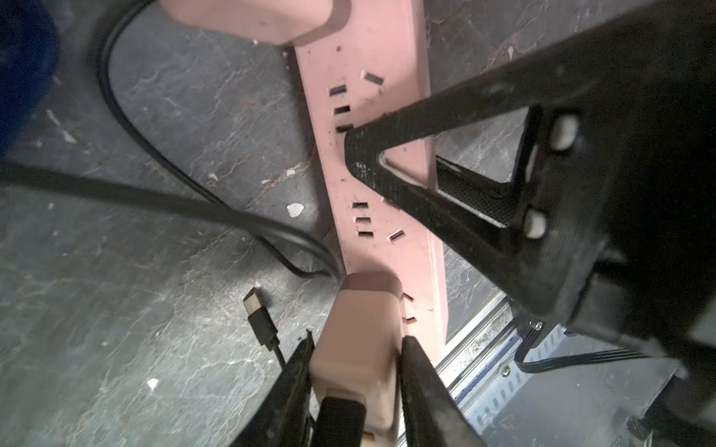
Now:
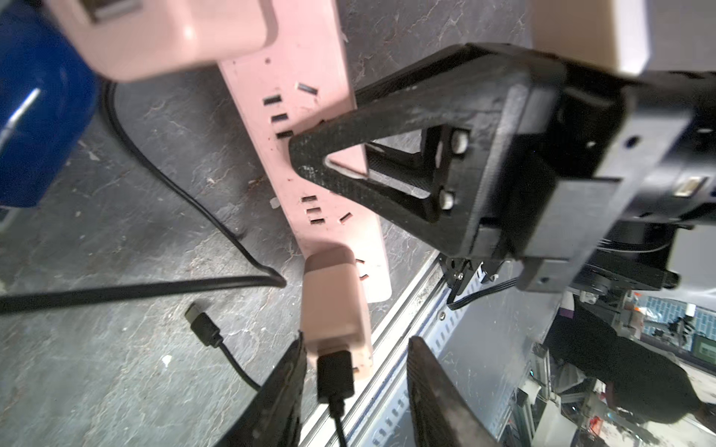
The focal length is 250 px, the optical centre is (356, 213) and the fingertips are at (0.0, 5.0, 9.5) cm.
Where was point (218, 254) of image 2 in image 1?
[218, 268]
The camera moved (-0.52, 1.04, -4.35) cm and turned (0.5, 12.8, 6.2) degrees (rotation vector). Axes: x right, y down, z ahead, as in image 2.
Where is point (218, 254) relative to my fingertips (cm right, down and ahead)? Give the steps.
In image 1: (218, 268)
Lens distortion: small
Corrected for the turn = (218, 268) rotated by (-0.5, -12.8, -6.2) degrees = (142, 300)
Shift in x = 142 - 218 = -76 px
Pixels from centre = 142 - 356 = -214 px
Depth = (focal length * move right - pixels from centre * move ahead) / shift = (250 * (-0.52) - (-214) * (-4.35)) / (-76) = (-130 - 930.9) / (-76) = -1060.9 / (-76) = 14.0 cm
Right of the camera = (x - centre x) * depth / focal length = (218 - 356) * 14.0 / 250 = -7.7 cm
Down from the camera = (y - centre y) * depth / focal length = (254 - 213) * 14.0 / 250 = 2.3 cm
From the fingertips = (right, down, depth) - fingertips = (-7.7, 2.3, 14.0) - (0.0, 5.0, 9.5) = (-7.7, -2.7, 4.5) cm
Is that point where the fingertips would close? no
